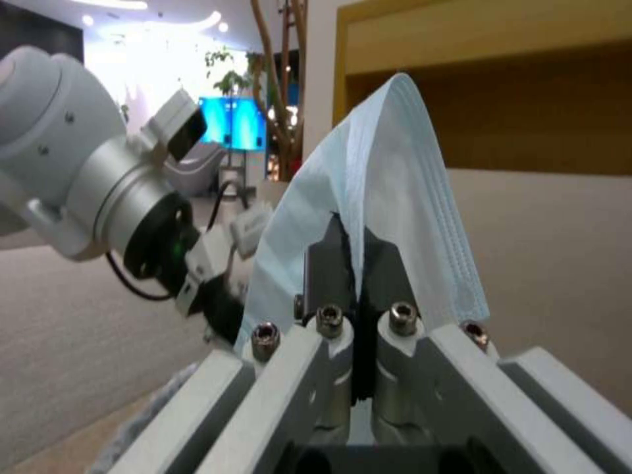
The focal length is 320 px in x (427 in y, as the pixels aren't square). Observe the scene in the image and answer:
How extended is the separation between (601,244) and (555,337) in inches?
9.71

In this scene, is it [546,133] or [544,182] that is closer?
[546,133]

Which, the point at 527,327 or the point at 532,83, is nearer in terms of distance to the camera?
the point at 532,83

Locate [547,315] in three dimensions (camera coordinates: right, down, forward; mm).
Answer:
(734, 187, 1001)

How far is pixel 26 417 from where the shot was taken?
2.768 feet

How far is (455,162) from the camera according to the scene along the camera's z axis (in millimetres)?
838

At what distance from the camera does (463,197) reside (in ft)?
3.582

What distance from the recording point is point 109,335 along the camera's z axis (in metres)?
1.270

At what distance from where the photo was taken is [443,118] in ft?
2.782

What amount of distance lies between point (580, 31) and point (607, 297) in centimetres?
77.8

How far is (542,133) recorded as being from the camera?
73.0 cm

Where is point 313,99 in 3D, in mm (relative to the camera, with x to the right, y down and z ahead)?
(-11, -450, 1394)

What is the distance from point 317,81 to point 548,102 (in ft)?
2.914

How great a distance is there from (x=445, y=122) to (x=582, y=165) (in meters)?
0.307

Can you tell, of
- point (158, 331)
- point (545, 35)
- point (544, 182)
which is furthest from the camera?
point (158, 331)

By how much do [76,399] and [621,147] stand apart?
4.751ft

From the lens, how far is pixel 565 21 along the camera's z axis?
1.397ft

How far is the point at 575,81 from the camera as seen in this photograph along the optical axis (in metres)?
0.687

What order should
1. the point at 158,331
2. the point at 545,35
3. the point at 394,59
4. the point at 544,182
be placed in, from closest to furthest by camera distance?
the point at 545,35, the point at 394,59, the point at 544,182, the point at 158,331

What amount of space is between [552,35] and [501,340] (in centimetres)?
85.7

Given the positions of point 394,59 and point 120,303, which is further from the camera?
point 120,303

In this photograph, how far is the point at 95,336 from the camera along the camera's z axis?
125.0cm

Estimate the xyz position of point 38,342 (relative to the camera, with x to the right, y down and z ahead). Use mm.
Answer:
(-1039, 297, 1184)
